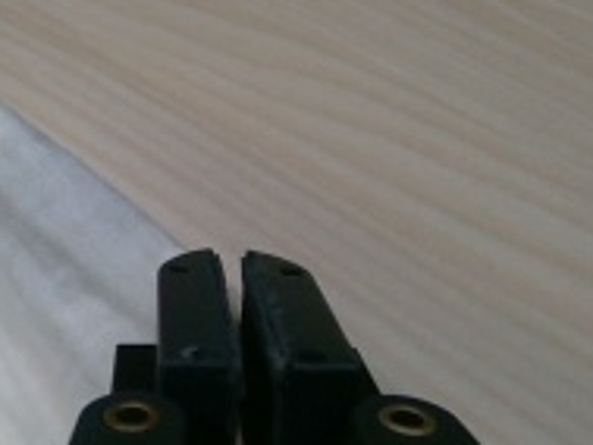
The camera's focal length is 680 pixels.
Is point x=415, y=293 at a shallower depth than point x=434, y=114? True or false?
True
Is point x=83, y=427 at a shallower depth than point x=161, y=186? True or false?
True
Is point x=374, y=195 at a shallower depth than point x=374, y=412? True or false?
False
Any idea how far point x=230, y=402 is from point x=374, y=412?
1.5 cm
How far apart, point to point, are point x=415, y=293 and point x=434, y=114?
6.0 cm
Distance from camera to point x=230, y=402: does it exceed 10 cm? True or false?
False
